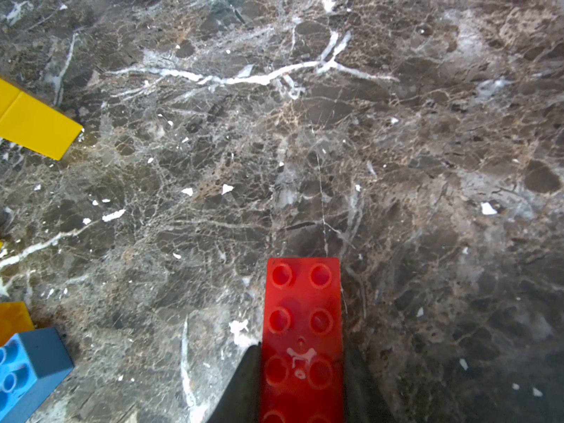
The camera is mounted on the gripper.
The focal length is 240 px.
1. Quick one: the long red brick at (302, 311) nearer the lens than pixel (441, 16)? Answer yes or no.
Yes
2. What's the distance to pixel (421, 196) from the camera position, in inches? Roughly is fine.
5 inches
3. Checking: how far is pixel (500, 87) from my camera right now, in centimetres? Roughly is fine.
13 centimetres
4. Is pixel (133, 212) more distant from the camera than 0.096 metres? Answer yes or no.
Yes
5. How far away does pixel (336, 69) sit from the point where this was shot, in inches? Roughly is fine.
6 inches
